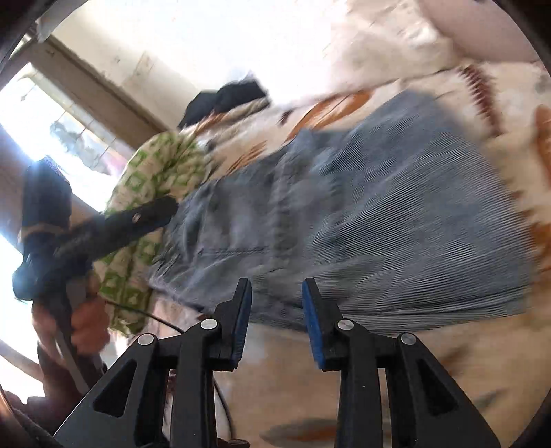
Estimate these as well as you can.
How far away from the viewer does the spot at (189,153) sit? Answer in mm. About 454 mm.
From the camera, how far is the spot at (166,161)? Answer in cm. About 40.6 cm.
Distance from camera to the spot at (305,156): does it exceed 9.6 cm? Yes.
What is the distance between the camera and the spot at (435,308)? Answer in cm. About 9.0 cm.
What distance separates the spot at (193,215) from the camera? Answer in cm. About 26.6 cm.
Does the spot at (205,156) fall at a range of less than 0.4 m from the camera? No.
